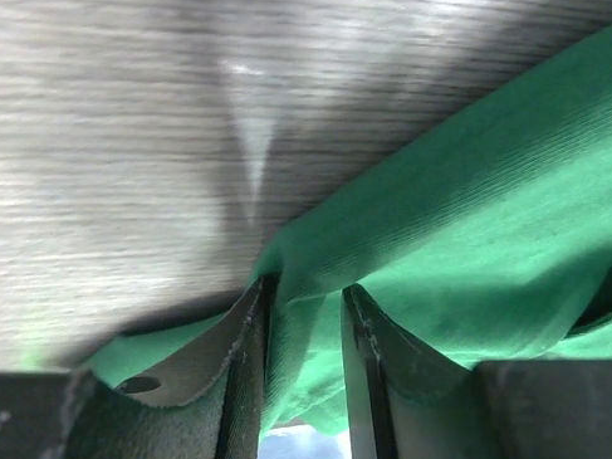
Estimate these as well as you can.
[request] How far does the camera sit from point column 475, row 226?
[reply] ~145 millimetres
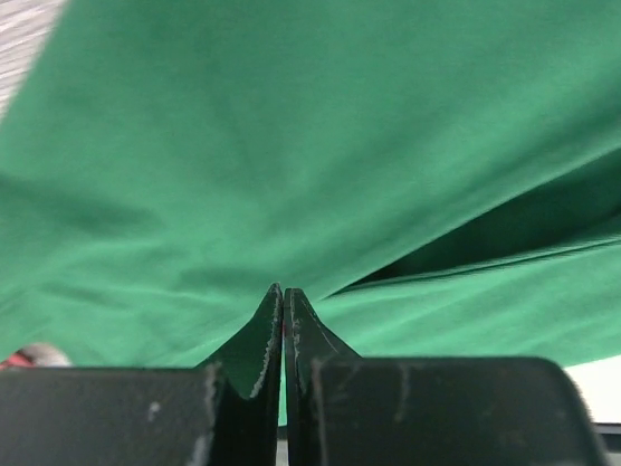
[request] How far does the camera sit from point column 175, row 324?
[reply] ~214 millimetres
